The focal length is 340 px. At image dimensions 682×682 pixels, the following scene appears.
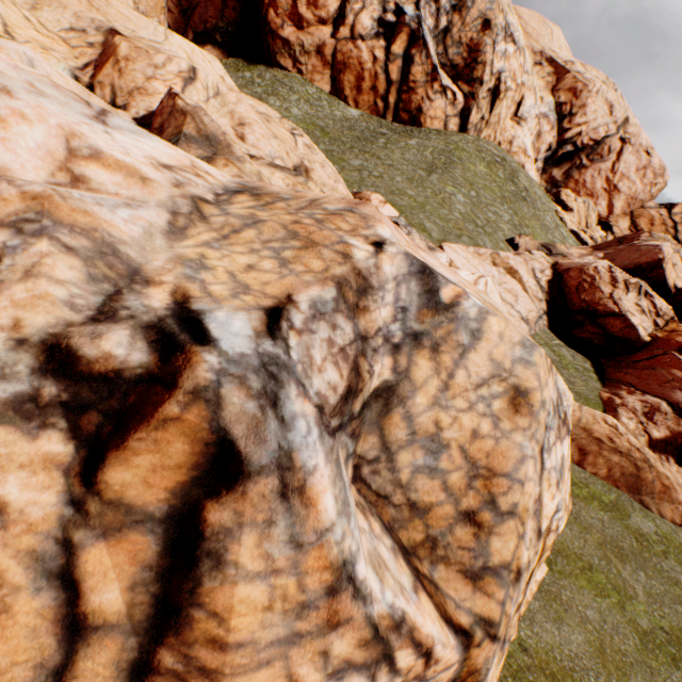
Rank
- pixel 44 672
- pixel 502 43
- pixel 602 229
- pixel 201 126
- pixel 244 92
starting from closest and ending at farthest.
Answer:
pixel 44 672, pixel 201 126, pixel 244 92, pixel 502 43, pixel 602 229

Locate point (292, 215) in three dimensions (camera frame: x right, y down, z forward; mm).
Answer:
(-679, -1754, 4777)

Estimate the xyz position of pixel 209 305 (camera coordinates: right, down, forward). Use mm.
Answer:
(-1322, -359, 3426)

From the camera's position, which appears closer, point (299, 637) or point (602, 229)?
point (299, 637)

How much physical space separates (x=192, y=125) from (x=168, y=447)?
42.2ft

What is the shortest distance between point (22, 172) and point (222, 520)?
4247 millimetres

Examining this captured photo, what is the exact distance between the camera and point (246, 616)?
2.89m

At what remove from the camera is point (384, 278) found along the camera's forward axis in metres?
4.53

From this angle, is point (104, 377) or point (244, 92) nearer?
point (104, 377)

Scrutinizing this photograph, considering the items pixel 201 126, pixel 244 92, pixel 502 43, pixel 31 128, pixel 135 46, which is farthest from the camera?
pixel 502 43

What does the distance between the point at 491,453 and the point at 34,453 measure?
16.5ft

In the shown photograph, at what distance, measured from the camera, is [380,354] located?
4574 millimetres

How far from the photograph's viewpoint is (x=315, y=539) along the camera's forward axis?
9.94 feet

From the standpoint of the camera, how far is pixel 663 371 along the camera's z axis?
54.6 ft

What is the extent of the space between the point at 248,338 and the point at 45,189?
7.71 ft

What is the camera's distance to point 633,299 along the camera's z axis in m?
19.8

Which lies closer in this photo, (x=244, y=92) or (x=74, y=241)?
(x=74, y=241)

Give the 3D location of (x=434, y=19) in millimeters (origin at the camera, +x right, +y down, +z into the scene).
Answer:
(9340, -32182, 34156)

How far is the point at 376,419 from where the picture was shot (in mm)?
4590

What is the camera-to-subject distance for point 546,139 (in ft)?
167

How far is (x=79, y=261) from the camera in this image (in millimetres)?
3191

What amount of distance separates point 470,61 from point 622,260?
2868cm

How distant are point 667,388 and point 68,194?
2203 cm
